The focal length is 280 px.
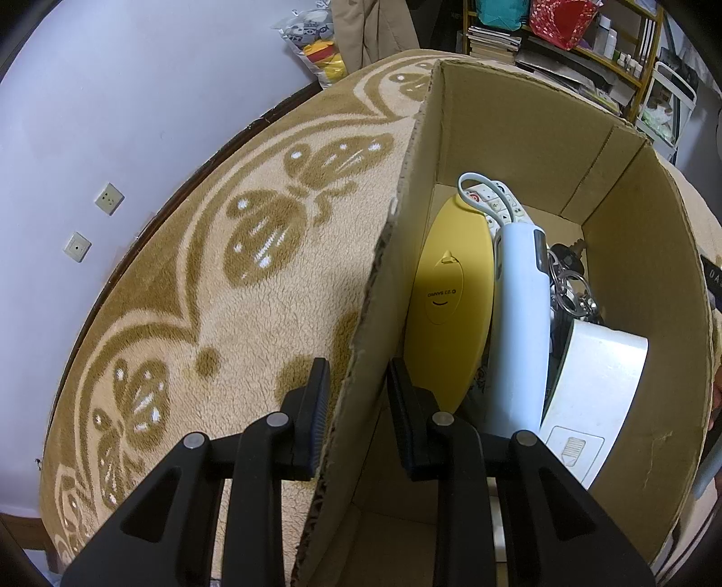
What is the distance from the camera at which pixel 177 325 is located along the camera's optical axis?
0.20 meters

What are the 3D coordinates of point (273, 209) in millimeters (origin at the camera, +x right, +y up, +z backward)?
(-74, 76, -232)

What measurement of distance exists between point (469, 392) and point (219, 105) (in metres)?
1.10

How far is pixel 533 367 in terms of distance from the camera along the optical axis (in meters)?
0.10

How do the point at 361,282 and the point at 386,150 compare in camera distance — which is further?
the point at 386,150

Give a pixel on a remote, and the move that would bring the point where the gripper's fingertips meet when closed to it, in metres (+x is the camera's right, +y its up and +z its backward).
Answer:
[501,203], offset (0.095, 0.095, -0.029)

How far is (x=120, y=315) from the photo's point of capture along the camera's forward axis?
0.22 m

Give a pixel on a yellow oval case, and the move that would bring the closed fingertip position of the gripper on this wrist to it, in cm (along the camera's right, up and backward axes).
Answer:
(447, 298), offset (4.8, 3.3, -1.1)

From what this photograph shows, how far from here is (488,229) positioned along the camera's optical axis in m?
0.14

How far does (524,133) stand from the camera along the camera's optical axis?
127 millimetres

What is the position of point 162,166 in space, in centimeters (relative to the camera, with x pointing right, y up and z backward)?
(-67.8, 44.5, -71.6)

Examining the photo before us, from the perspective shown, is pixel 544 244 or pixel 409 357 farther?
pixel 409 357

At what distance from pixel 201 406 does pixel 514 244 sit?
0.23m

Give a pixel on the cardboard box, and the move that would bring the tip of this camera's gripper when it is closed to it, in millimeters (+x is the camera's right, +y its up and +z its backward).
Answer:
(519, 122), offset (96, 137, 10)

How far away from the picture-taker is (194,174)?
32.99 inches

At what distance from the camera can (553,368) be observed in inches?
4.70

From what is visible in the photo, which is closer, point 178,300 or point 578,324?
point 578,324

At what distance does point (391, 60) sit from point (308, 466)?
0.54 meters

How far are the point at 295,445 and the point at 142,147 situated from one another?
1.02m

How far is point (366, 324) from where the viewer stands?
0.235 feet
